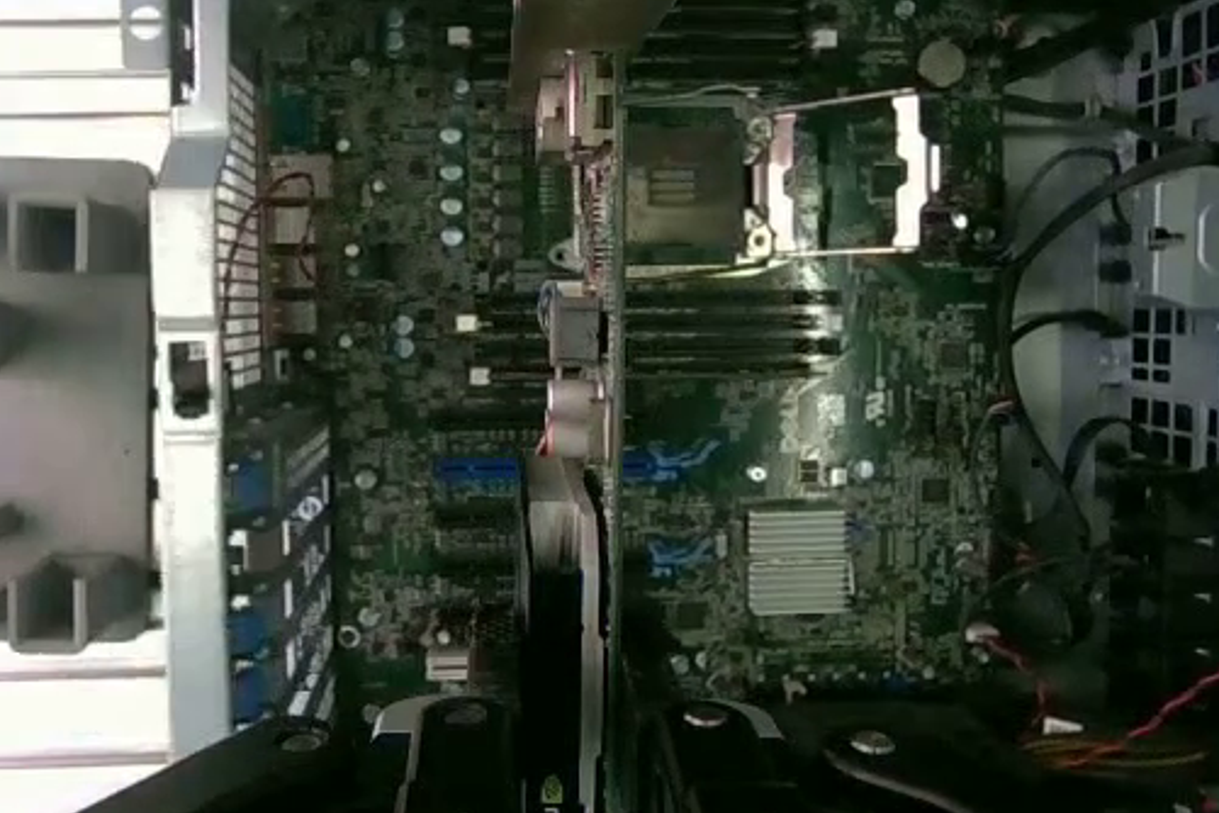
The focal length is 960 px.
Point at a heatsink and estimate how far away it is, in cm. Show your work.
Pixel: (799, 561)
Edges: (800, 509), (800, 614)
Size in the image = 614 − 509 = 105 px
Real size ≈ 4.5 cm
Distance from the camera = focal length × real size / size in the image = 960 × 4.5 / 105 = 41.1 cm
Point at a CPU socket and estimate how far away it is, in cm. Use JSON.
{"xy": [684, 183], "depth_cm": 39.9}
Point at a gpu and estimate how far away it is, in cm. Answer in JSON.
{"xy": [575, 561], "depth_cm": 14.0}
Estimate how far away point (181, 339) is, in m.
0.25
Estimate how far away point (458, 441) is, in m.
0.40
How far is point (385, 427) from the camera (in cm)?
40.1
